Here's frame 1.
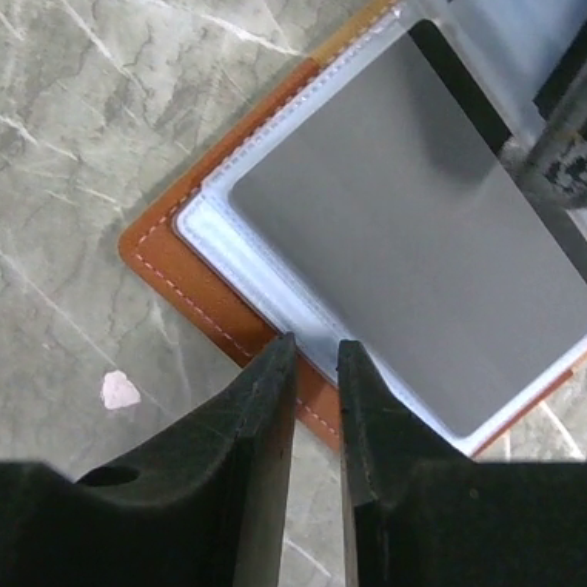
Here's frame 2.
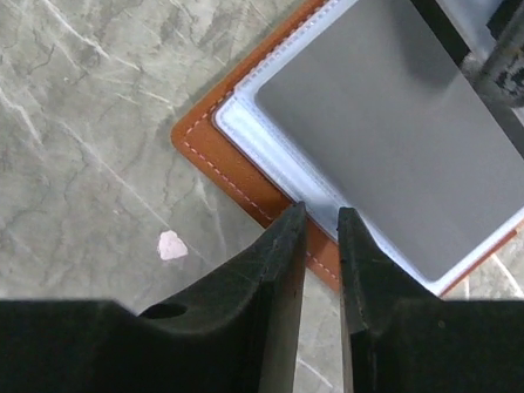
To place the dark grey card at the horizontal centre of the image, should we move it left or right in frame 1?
left
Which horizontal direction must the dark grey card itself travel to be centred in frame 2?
left
